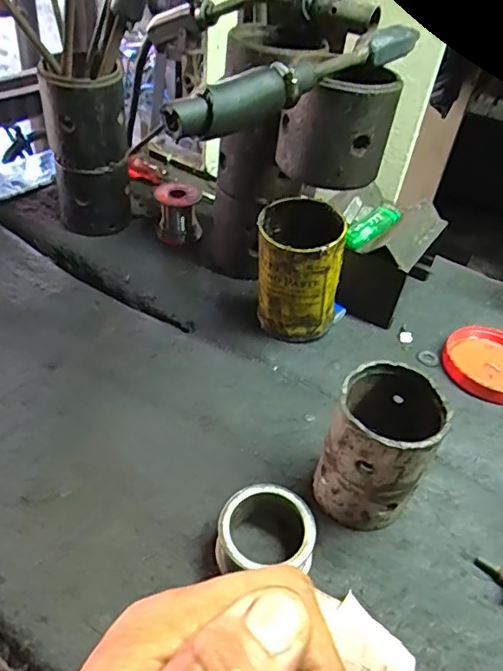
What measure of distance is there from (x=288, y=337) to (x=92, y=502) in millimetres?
231

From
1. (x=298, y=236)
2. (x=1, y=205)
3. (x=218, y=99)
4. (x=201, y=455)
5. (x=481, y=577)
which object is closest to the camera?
(x=218, y=99)

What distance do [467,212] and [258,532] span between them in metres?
2.556

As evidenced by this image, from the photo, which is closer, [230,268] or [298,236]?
[298,236]

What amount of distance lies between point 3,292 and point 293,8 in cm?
38.6

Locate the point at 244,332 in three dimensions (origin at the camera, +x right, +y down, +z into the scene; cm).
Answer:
(-0.7, -0.3, 52.3)

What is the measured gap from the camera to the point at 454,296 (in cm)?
60.3

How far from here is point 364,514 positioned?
0.363 meters

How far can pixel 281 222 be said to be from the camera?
49.5cm

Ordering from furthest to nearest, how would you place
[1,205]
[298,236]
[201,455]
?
[1,205] → [298,236] → [201,455]

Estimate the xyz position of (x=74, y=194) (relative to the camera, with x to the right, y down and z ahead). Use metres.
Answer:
(-0.195, -0.155, 0.584)

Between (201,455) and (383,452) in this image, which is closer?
(383,452)

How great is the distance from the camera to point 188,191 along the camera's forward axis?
0.620 m

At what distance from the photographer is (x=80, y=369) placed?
0.482m

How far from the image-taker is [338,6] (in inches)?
18.20

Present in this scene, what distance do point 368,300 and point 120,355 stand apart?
0.817 ft

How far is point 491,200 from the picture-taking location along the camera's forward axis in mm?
2499

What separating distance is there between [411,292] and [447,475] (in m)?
0.240

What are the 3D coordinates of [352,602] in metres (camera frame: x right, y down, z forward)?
(0.064, 0.169, 0.337)

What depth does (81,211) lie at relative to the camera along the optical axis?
23.64 inches

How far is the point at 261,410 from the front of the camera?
0.451 metres

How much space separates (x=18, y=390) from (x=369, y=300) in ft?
1.107

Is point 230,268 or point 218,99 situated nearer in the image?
point 218,99
